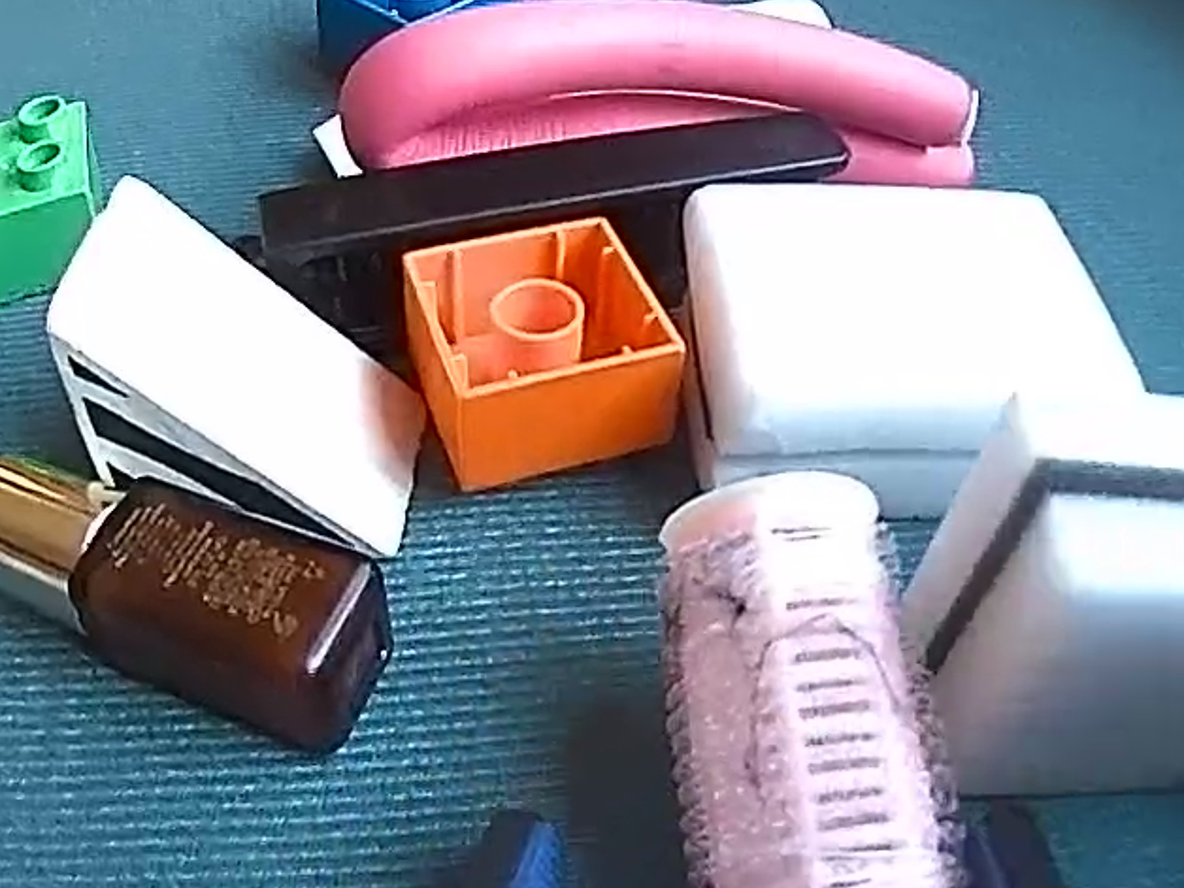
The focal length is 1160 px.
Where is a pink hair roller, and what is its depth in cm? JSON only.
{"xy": [819, 828], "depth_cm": 10.5}
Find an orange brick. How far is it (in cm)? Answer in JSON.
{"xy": [545, 357], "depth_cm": 15.4}
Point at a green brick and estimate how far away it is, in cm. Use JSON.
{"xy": [12, 200], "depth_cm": 15.8}
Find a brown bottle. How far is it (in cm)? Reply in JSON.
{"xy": [197, 602], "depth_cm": 12.1}
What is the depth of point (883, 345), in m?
0.152
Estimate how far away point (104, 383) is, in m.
0.123
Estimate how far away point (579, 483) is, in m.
0.164
